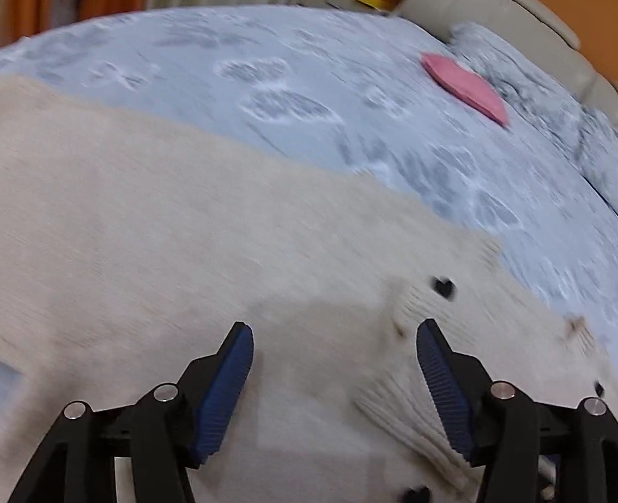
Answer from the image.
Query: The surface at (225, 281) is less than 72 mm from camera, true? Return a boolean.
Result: false
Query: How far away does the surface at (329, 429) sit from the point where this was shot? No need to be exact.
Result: Somewhere near 129 mm.
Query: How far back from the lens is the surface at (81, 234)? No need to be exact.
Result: That's 141 mm.
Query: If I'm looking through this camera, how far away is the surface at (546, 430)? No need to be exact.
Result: It's about 59 mm away.
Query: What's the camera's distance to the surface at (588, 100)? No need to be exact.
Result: The surface at (588, 100) sits about 1020 mm away.
